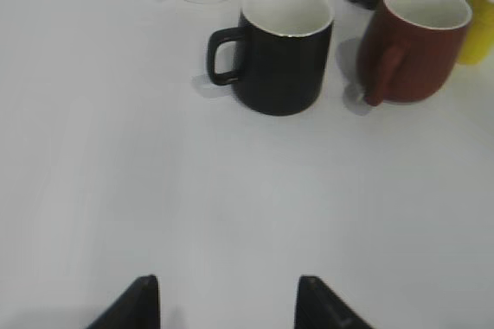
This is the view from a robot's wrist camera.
Q1. is the black cup located at [281, 36] more right than the gripper fingers
Return a boolean.
A1. true

Q2. Distance the end effector must still advance to draw even with the black cup located at [281, 36]? No need to be exact.
A2. 27cm

Q3. Side of the brownish-red mug located at [413, 38] with respect to the end effector: left or right?
A3. right

Q4. how far forward must the claw go to be level with the brownish-red mug located at [413, 38]
No need to be exact.
A4. 29cm

